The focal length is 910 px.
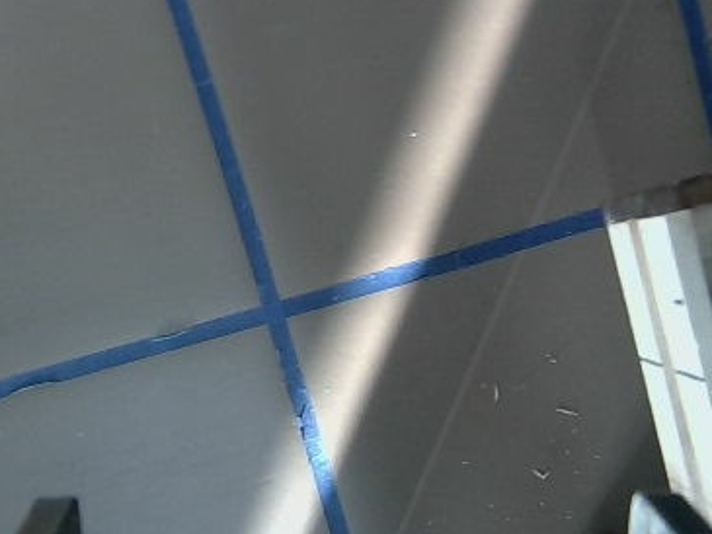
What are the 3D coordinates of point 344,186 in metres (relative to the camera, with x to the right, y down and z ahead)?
(-0.006, -0.039, 0.446)

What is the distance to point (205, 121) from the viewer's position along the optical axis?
43.9 centimetres

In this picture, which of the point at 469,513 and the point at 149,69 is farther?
the point at 469,513

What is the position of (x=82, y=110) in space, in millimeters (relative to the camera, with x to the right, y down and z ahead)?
(-132, -76, 435)

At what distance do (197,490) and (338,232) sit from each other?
14.8cm

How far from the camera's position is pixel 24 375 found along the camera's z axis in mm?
445

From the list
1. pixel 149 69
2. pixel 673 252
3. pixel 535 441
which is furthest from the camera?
pixel 535 441

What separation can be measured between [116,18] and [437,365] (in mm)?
231

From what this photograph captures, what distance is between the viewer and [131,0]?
43.2cm

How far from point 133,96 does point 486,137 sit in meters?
0.172

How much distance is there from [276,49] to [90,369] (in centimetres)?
18.2

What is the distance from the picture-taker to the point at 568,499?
0.468 metres

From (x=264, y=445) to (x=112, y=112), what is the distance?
0.181m

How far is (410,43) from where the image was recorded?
0.442 meters

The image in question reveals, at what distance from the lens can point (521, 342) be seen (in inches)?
18.09

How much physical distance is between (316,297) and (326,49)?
0.120 metres

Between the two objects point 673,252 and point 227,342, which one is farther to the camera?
point 227,342

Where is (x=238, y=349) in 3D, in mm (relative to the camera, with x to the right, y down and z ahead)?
(-58, 41, 451)

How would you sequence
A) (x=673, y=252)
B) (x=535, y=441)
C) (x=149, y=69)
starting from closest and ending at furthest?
1. (x=673, y=252)
2. (x=149, y=69)
3. (x=535, y=441)

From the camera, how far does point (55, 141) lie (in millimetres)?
435

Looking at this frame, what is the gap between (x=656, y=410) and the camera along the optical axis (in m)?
0.458

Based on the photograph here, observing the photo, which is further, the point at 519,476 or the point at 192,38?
the point at 519,476

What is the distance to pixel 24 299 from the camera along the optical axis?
44.1 cm
